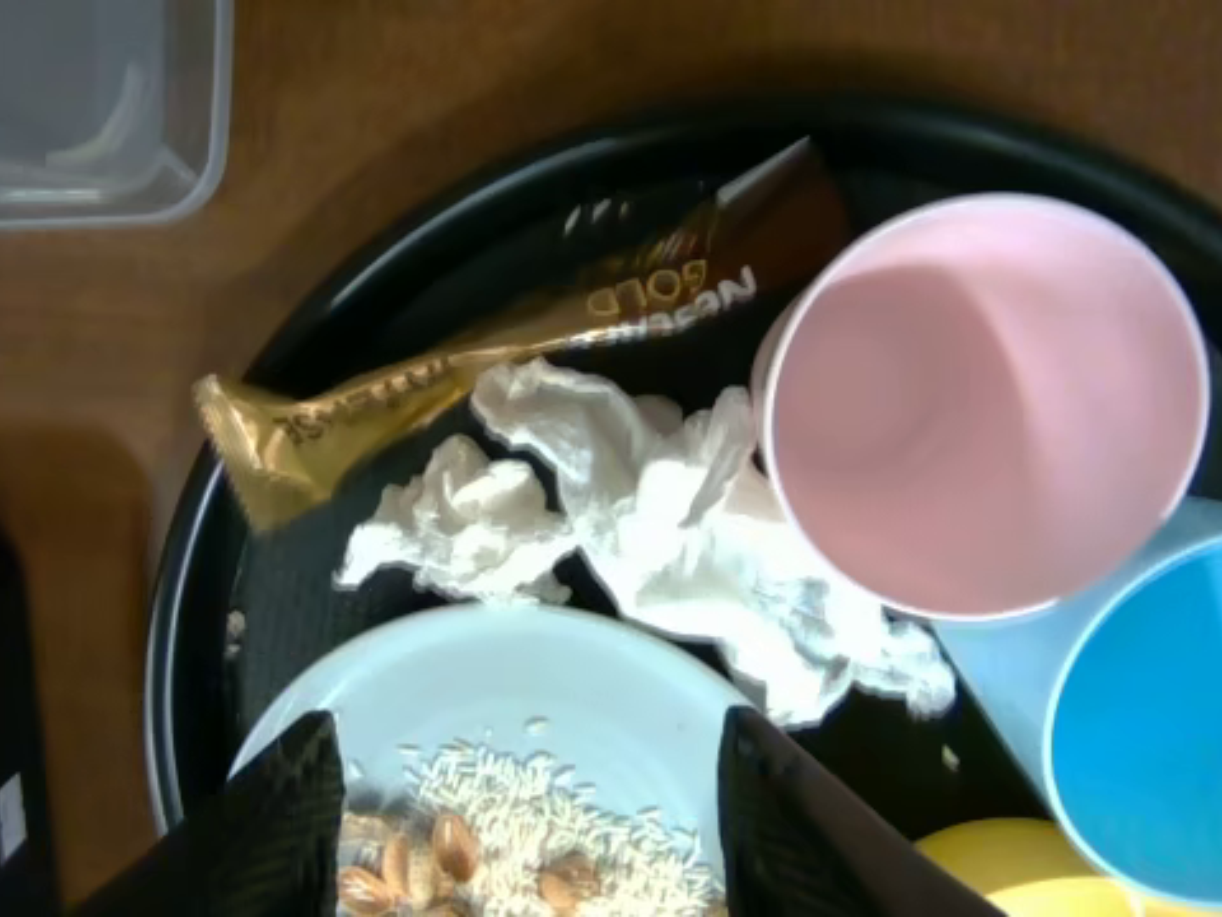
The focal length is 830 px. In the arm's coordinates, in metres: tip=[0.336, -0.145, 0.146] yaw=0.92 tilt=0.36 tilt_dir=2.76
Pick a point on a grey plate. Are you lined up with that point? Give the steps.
Grey plate: at (484, 701)
Where the gripper would land: (579, 547)
Error right in the picture ≈ -0.030 m
Error up in the picture ≈ -0.055 m
Picture right, in the arm's axes = (cos(yaw), sin(yaw)) = (cos(0.92), sin(0.92)) = (0.606, 0.796)
Picture up, in the arm's axes = (-sin(yaw), cos(yaw)) = (-0.796, 0.606)
Move = error right · picture right + error up · picture up = -0.030 · (0.606, 0.796) + (-0.055) · (-0.796, 0.606) = (0.026, -0.057) m
Target = tip + move = (0.336, -0.145) + (0.026, -0.057) = (0.362, -0.202) m
Length of the move = √(0.026² + (-0.057)²) = 0.063 m
Lined up (within 0.02 m)? 0.063 ≥ 0.02, so no
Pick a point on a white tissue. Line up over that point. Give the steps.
White tissue: at (612, 523)
Where the gripper would land: (579, 547)
Error right in the picture ≈ 0.008 m
Error up in the picture ≈ 0.006 m
Picture right, in the arm's axes = (cos(yaw), sin(yaw)) = (cos(0.92), sin(0.92)) = (0.606, 0.796)
Picture up, in the arm's axes = (-sin(yaw), cos(yaw)) = (-0.796, 0.606)
Move = error right · picture right + error up · picture up = 0.008 · (0.606, 0.796) + 0.006 · (-0.796, 0.606) = (0.000, 0.010) m
Target = tip + move = (0.336, -0.145) + (0.000, 0.010) = (0.336, -0.135) m
Length of the move = √(0.000² + 0.010²) = 0.010 m
Lined up before the move (within 0.02 m)? 0.010 < 0.02, so yes
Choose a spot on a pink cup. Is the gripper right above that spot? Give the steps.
Pink cup: at (986, 408)
Where the gripper would land: (579, 547)
Error right in the picture ≈ 0.099 m
Error up in the picture ≈ 0.035 m
Picture right, in the arm's axes = (cos(yaw), sin(yaw)) = (cos(0.92), sin(0.92)) = (0.606, 0.796)
Picture up, in the arm's axes = (-sin(yaw), cos(yaw)) = (-0.796, 0.606)
Move = error right · picture right + error up · picture up = 0.099 · (0.606, 0.796) + 0.035 · (-0.796, 0.606) = (0.032, 0.100) m
Target = tip + move = (0.336, -0.145) + (0.032, 0.100) = (0.368, -0.045) m
Length of the move = √(0.032² + 0.100²) = 0.105 m
Lined up (within 0.02 m)? 0.105 ≥ 0.02, so no
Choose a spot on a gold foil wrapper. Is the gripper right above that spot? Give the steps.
Gold foil wrapper: at (484, 357)
Where the gripper would land: (579, 547)
Error right in the picture ≈ -0.024 m
Error up in the picture ≈ 0.046 m
Picture right, in the arm's axes = (cos(yaw), sin(yaw)) = (cos(0.92), sin(0.92)) = (0.606, 0.796)
Picture up, in the arm's axes = (-sin(yaw), cos(yaw)) = (-0.796, 0.606)
Move = error right · picture right + error up · picture up = -0.024 · (0.606, 0.796) + 0.046 · (-0.796, 0.606) = (-0.051, 0.009) m
Target = tip + move = (0.336, -0.145) + (-0.051, 0.009) = (0.285, -0.136) m
Length of the move = √((-0.051)² + 0.009²) = 0.052 m
Lined up (within 0.02 m)? 0.052 ≥ 0.02, so no
